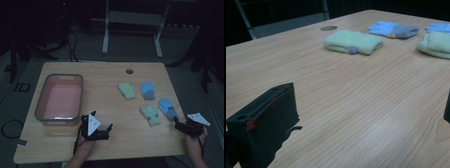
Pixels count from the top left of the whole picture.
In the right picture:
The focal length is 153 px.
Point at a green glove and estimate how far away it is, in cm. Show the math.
Position in the image: (353, 42)
Endpoints: (325, 38), (382, 46)
Span in pixels = √((382 - 325)² + (46 - 38)²) = 58 px
Real span ≈ 11.7 cm
Depth = focal length × real span / span in pixels = 153 × 11.7 / 58 = 30.9 cm
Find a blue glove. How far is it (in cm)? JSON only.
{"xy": [394, 29], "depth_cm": 36.2}
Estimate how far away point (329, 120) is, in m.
0.167
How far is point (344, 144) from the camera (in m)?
0.142
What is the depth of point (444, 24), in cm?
37.0
